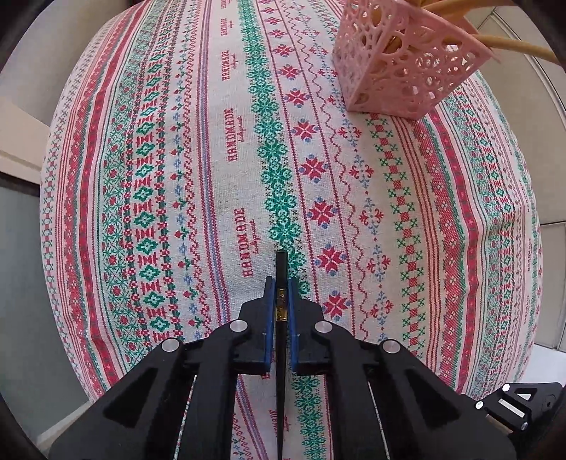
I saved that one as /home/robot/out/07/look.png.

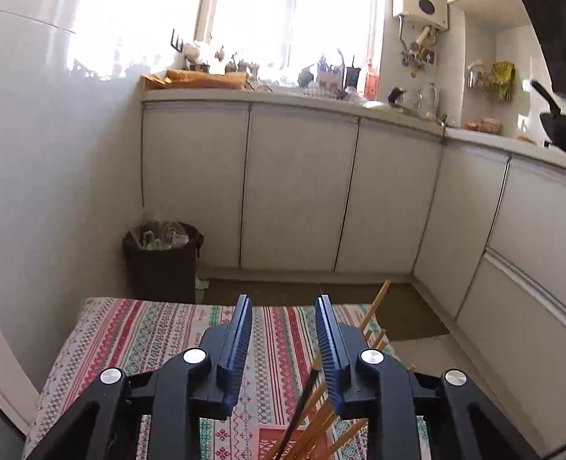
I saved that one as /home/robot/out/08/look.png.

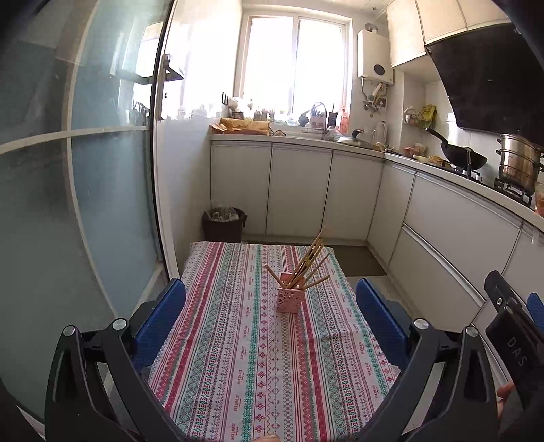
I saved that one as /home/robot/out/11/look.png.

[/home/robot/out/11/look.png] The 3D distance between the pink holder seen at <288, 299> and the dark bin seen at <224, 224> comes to 74.1 centimeters.
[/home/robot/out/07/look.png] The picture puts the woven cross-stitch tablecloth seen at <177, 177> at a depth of 12.8 centimeters.
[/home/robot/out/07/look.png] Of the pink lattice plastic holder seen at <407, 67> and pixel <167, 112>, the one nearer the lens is the pink lattice plastic holder seen at <407, 67>.
